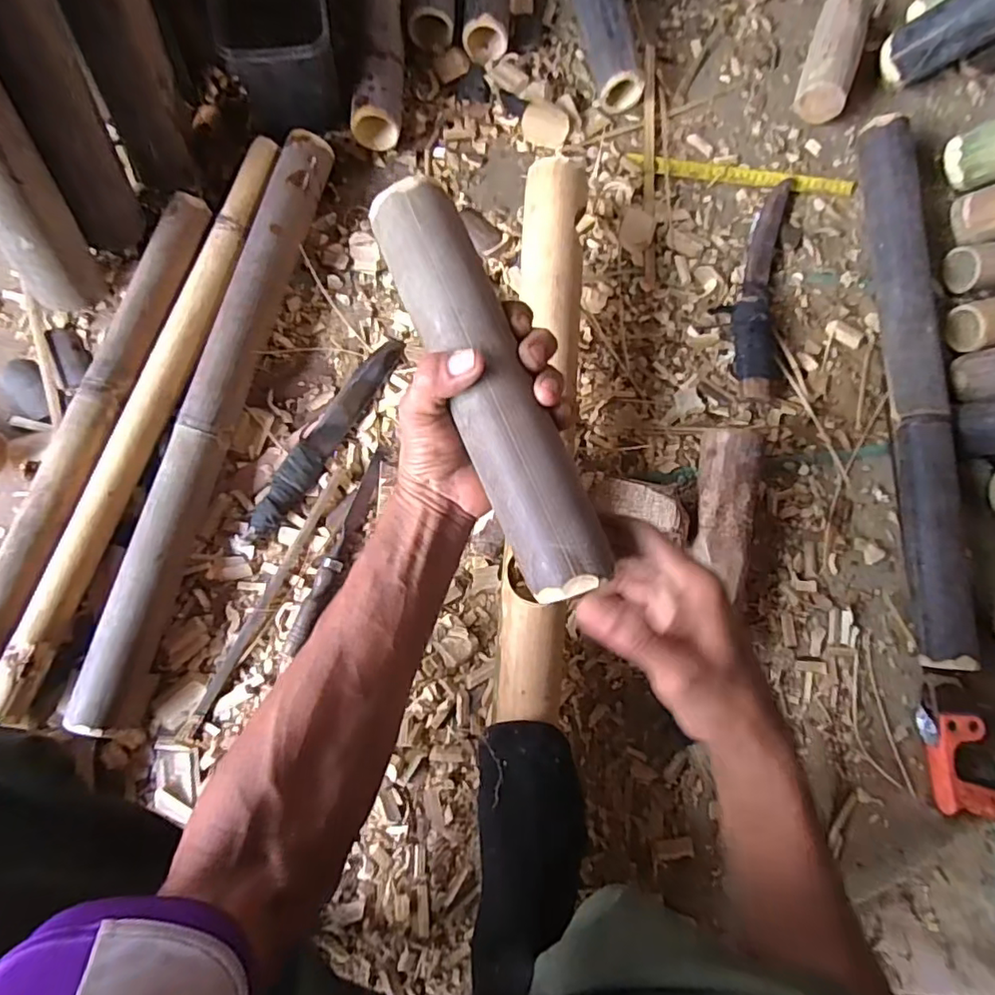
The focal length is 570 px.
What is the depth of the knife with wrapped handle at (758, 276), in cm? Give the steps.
Edge pixels: (773, 188), (757, 399)
Real size ≈ 25.8 cm
Size in the image = √((773 − 757)² + (399 − 188)²) = 212 px
Distance from the camera = focal length × real size / size in the image = 570 × 25.8 / 212 = 69.4 cm
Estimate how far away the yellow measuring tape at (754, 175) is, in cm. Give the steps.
Edge pixels: (632, 163), (854, 189)
Real size ≈ 28.6 cm
Size in the image = √((854 − 632)² + (189 − 163)²) = 224 px
Distance from the camera = focal length × real size / size in the image = 570 × 28.6 / 224 = 72.8 cm
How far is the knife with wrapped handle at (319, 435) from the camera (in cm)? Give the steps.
Edge pixels: (395, 340), (249, 543)
Real size ≈ 27.6 cm
Size in the image = √((395 − 249)² + (543 − 340)²) = 250 px
Distance from the camera = focal length × real size / size in the image = 570 × 27.6 / 250 = 62.9 cm
